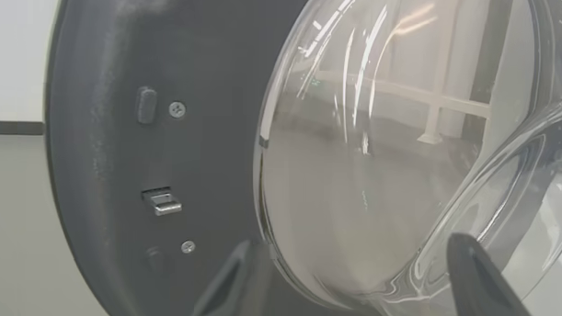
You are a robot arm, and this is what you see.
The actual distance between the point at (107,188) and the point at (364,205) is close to 12 cm.
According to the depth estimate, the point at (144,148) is 19 cm from the camera.
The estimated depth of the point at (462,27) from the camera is 23 cm.
